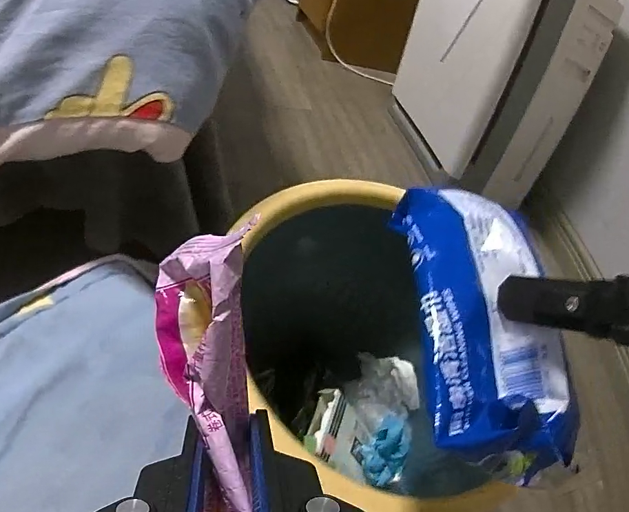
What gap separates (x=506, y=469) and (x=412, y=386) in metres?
0.31

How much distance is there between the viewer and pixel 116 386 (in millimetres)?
212

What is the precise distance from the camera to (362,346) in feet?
1.52

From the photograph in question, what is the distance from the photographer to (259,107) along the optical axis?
94.2cm

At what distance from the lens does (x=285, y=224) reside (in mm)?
315

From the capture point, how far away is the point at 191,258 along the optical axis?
0.338 ft

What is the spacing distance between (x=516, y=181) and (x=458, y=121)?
19.4cm

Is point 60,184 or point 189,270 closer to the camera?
point 189,270

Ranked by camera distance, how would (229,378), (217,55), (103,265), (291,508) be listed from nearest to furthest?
1. (291,508)
2. (229,378)
3. (217,55)
4. (103,265)

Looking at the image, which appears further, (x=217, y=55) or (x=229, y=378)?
(x=217, y=55)

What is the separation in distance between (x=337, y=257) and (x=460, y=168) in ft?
1.82

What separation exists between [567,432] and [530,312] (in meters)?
0.05

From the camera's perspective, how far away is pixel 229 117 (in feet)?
2.89

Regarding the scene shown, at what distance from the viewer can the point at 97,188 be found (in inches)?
14.51

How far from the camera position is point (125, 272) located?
27.3 centimetres

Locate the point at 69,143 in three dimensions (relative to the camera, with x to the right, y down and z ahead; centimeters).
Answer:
(-14.3, -7.4, 22.0)

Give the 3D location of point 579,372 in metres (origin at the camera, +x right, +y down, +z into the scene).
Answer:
(0.504, 0.186, 0.656)
